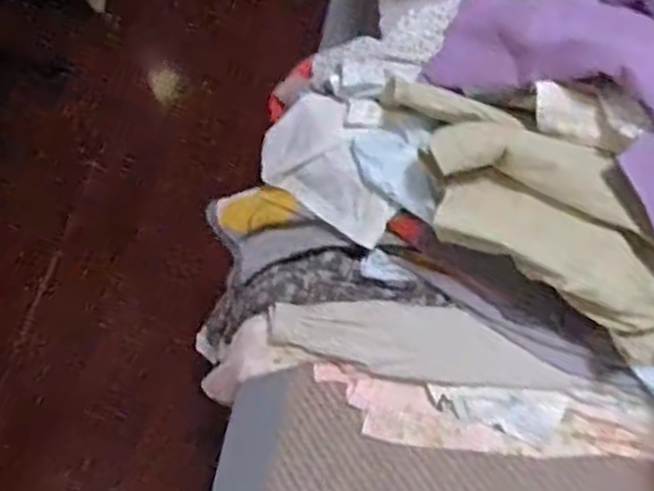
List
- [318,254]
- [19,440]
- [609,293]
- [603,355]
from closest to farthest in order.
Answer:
[609,293] < [603,355] < [318,254] < [19,440]

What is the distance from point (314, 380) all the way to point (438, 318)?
13.6cm

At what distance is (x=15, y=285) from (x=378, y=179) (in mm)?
1030

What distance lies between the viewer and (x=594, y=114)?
0.593 meters

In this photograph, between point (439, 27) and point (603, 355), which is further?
point (439, 27)

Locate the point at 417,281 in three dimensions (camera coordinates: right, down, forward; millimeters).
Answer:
(87, 34, 713)

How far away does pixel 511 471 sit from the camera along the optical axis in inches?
28.03

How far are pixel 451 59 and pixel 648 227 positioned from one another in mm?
241

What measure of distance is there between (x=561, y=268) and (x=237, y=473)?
354mm

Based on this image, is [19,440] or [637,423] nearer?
[637,423]

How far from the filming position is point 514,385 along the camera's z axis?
0.705 m

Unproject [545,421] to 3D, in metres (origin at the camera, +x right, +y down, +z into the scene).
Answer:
(0.203, 0.163, 0.702)

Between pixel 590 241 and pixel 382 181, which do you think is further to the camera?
pixel 382 181

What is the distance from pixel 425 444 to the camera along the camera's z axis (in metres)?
0.717

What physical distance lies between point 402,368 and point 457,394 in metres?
0.057

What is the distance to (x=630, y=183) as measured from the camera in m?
0.589

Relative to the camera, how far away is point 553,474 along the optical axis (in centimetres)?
70.6

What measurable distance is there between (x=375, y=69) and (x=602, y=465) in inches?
17.32

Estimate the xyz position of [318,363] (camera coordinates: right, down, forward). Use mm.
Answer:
(-9, 116, 734)

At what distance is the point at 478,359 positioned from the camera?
710mm

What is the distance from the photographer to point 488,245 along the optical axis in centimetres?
62.4

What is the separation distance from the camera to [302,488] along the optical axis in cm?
69.5

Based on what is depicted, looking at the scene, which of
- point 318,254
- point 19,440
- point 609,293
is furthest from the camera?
point 19,440
